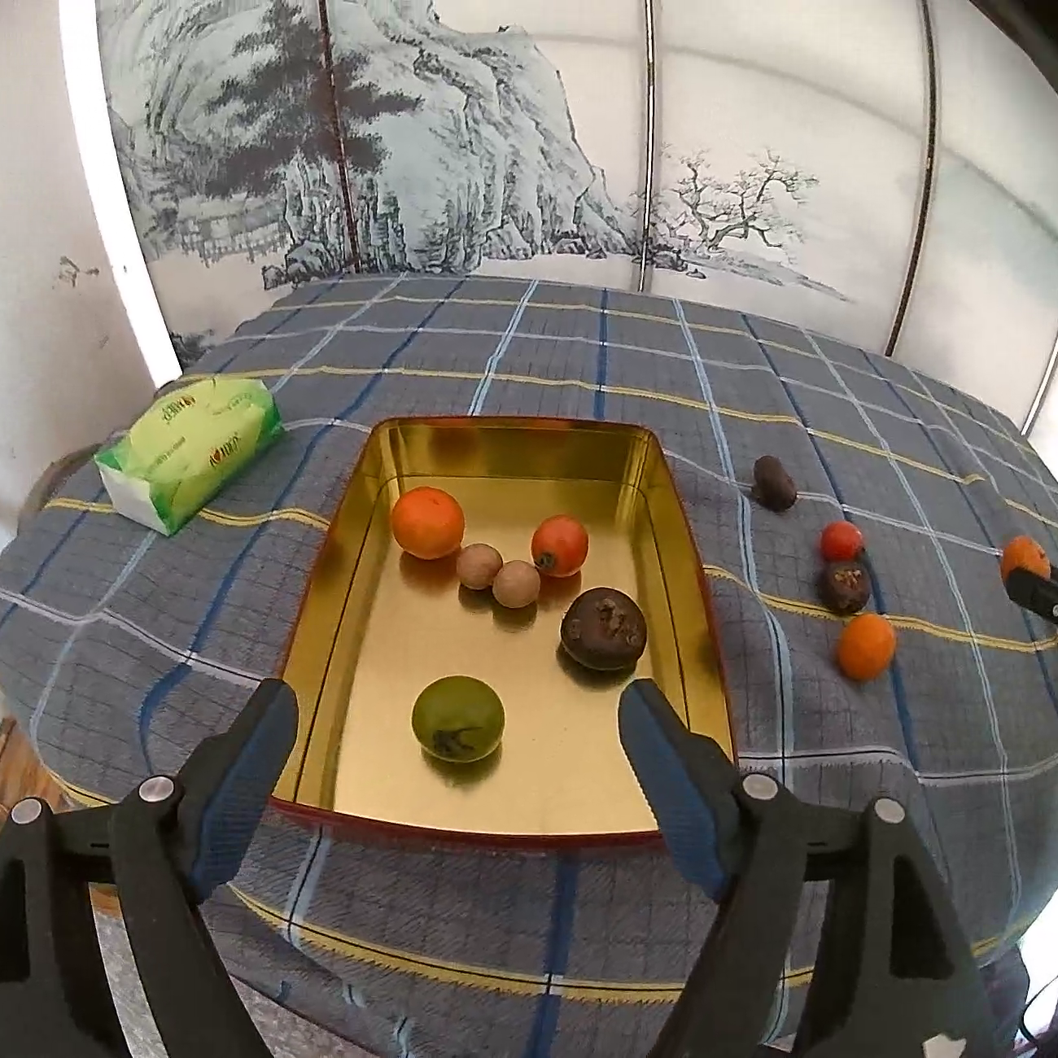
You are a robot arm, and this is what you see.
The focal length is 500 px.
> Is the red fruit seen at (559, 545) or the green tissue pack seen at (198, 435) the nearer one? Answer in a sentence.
Weighing the red fruit seen at (559, 545) against the green tissue pack seen at (198, 435) for camera distance, the nearer is the red fruit.
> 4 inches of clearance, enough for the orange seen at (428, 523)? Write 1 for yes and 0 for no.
1
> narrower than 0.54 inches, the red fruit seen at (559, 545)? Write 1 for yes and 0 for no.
0
